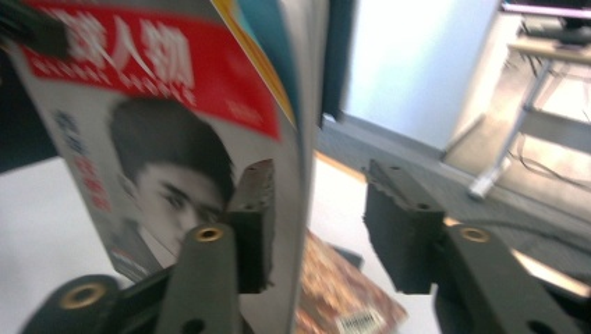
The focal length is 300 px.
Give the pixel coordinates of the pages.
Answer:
(296, 139)

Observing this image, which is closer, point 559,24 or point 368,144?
point 559,24

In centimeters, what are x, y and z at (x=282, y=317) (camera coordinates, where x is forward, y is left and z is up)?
(21.1, 0.9, -10.6)

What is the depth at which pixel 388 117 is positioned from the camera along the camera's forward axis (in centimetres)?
193.5

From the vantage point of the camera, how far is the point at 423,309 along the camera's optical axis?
333mm

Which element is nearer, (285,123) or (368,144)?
(285,123)

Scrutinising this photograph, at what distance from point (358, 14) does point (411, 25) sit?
0.324 metres

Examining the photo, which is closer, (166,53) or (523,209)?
(166,53)

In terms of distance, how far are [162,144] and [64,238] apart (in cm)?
31.8

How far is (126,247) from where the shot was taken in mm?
281

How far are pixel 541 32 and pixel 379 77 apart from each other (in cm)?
77.7

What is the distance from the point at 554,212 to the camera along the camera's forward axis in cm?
149.2

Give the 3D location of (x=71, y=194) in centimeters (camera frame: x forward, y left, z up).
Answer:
(46.9, 34.8, -4.3)

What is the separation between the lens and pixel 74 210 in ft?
1.438

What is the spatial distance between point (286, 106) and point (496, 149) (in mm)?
2257

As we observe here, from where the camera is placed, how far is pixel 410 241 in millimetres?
72

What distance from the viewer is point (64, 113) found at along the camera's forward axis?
211 millimetres

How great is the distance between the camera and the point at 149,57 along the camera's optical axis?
16.3cm
